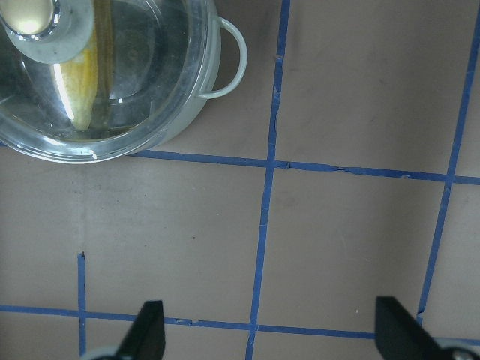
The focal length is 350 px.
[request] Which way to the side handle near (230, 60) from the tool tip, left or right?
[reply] Left.
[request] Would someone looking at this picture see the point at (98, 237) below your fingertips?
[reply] Nope.
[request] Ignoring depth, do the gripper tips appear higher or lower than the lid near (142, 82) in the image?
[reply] Lower.
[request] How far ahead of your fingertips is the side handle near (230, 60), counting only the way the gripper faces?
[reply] ~11.3 in.
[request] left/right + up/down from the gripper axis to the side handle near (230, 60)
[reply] Left 1.0 in, up 6.8 in.
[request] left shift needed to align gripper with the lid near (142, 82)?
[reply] Yep.
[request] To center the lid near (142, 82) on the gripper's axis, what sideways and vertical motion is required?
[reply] Left 4.8 in, up 5.4 in.
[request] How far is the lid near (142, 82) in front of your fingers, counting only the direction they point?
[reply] ~9.3 in.
